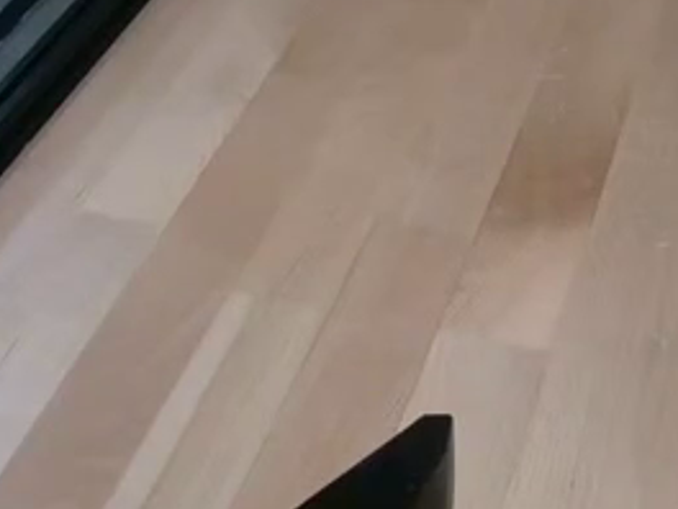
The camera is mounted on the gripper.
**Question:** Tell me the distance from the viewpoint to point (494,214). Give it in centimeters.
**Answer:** approx. 36.8cm

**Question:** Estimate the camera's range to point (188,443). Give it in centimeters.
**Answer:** approx. 32.9cm

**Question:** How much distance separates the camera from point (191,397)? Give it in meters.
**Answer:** approx. 0.342m

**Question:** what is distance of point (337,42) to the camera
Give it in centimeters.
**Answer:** approx. 46.5cm

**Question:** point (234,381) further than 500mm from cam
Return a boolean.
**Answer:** false

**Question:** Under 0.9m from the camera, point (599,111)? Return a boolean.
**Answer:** true

